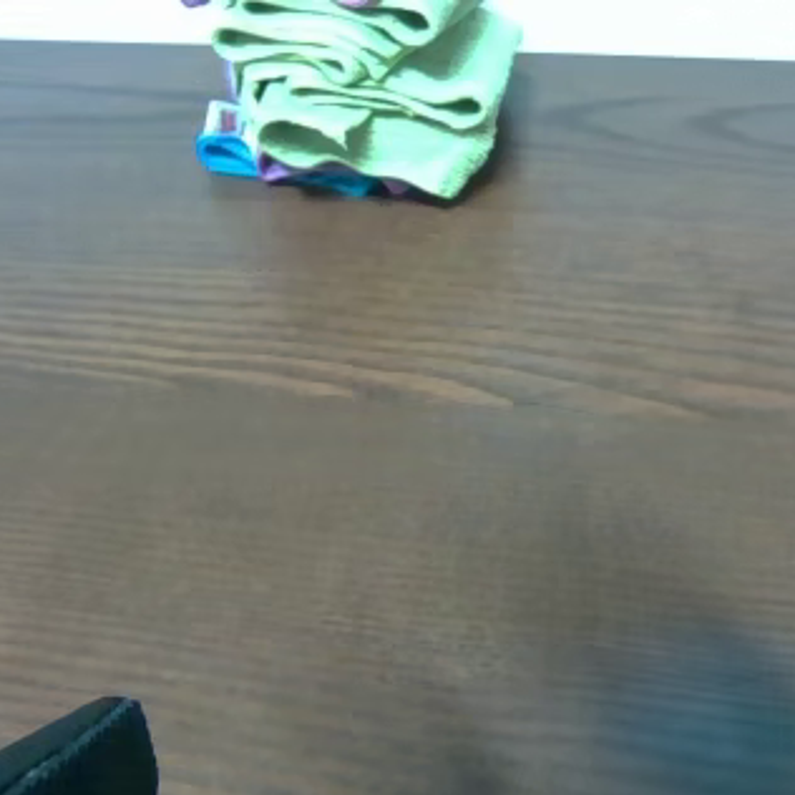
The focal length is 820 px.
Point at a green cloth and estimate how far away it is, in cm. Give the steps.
Location: (403, 127)
Opposite edges: (258, 152), (500, 94)
Size in the image = sqrt((500 - 258)**2 + (152 - 94)**2) = 249 px
Real size ~ 12.2 cm
Depth = focal length * real size / size in the image = 820 * 12.2 / 249 = 40.2 cm
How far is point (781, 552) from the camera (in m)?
0.272
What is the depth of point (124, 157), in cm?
46.2
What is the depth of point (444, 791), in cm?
21.9
